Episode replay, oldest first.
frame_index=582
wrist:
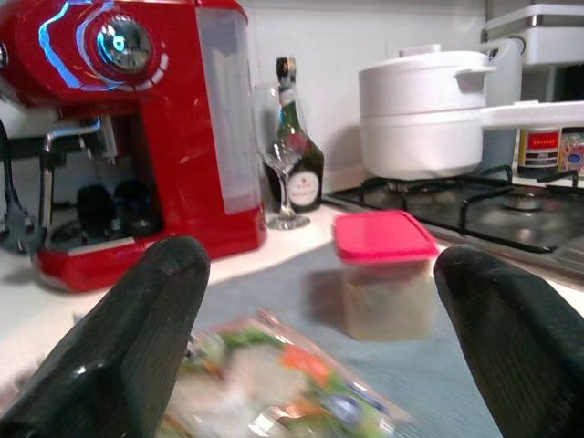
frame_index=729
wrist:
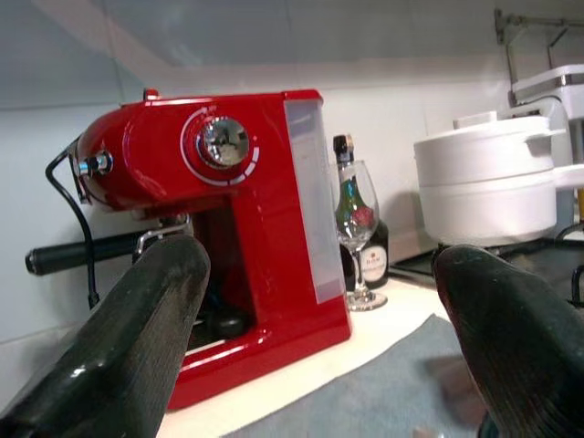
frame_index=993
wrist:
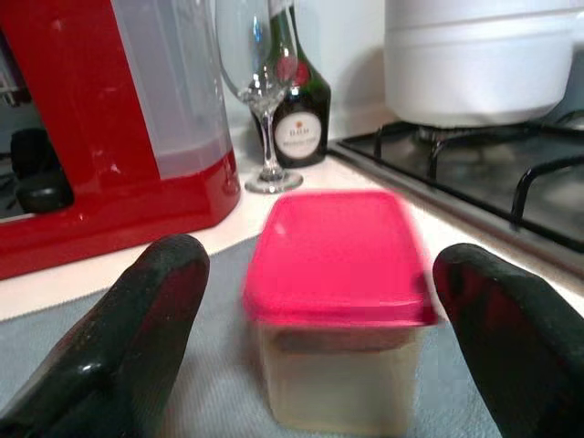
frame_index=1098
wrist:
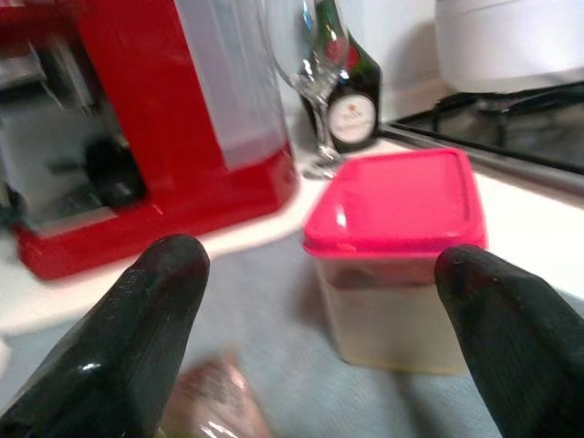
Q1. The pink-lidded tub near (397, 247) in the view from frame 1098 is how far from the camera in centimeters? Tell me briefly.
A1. Its depth is about 12.2 centimetres.

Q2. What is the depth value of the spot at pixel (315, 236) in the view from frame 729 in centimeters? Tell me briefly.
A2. I'd say 40.7 centimetres.

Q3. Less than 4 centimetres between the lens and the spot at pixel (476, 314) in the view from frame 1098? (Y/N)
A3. N.

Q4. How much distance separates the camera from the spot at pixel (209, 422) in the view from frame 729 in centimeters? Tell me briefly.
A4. 31.6 centimetres, roughly.

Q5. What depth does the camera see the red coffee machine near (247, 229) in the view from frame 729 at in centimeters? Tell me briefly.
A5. Around 37.4 centimetres.

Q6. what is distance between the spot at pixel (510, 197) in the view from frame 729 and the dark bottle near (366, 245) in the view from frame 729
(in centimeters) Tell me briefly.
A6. Around 21.2 centimetres.

